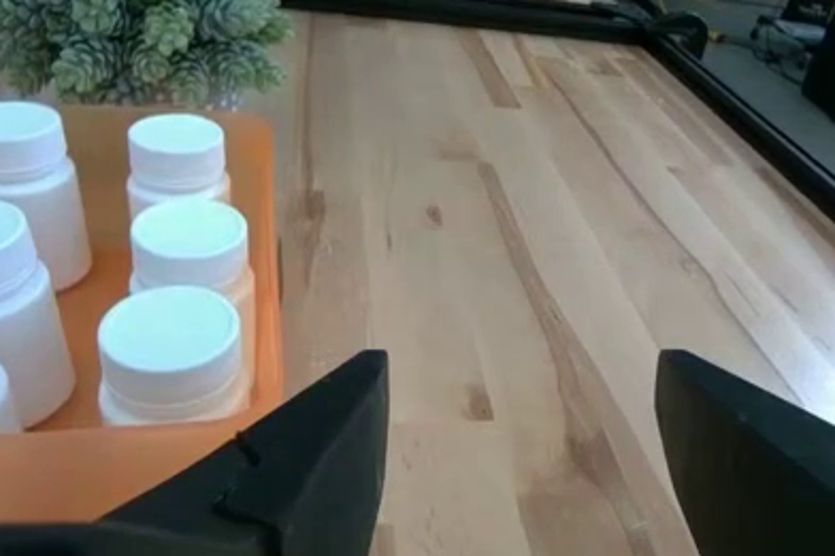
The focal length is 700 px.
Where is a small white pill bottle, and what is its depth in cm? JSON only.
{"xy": [175, 141], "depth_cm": 23.7}
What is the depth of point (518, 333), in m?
0.322
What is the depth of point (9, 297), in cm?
20.9
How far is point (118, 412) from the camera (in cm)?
18.0
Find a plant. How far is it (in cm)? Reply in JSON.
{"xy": [124, 13], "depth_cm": 31.3}
